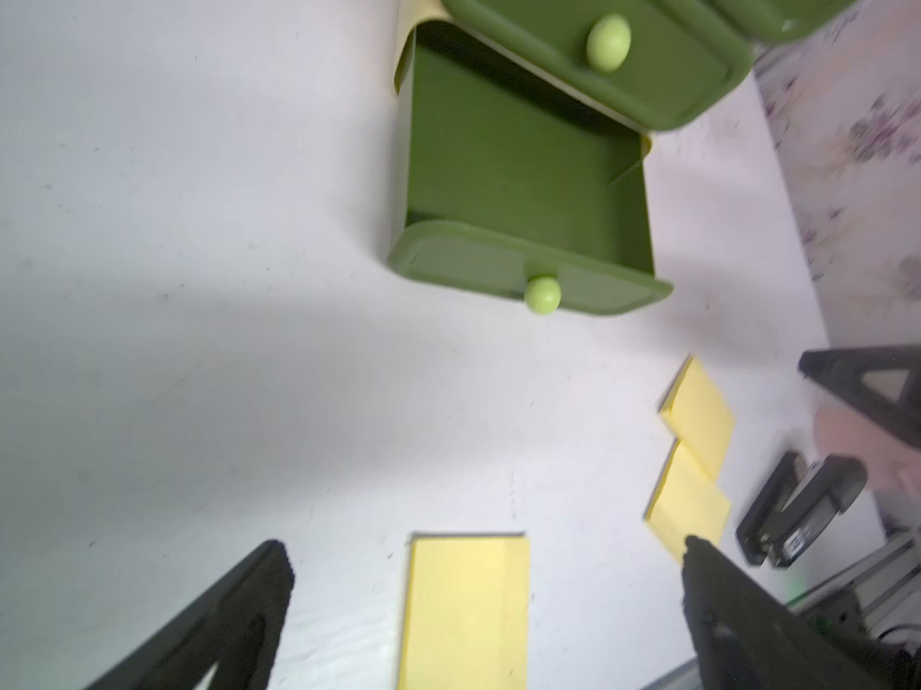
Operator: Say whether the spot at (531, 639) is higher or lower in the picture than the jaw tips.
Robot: Lower
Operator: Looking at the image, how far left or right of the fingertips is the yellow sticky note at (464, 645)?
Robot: 1.7 cm left
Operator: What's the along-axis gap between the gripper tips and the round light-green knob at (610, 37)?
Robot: ~19.2 cm
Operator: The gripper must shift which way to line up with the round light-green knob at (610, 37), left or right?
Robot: Right
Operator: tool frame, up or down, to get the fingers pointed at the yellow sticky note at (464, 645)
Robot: Down
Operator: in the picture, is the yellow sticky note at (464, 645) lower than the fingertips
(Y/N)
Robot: Y
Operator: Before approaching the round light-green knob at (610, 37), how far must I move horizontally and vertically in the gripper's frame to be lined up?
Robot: 6.2 cm right and 13.1 cm up
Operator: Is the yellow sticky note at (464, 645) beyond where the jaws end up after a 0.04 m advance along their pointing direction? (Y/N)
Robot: Y
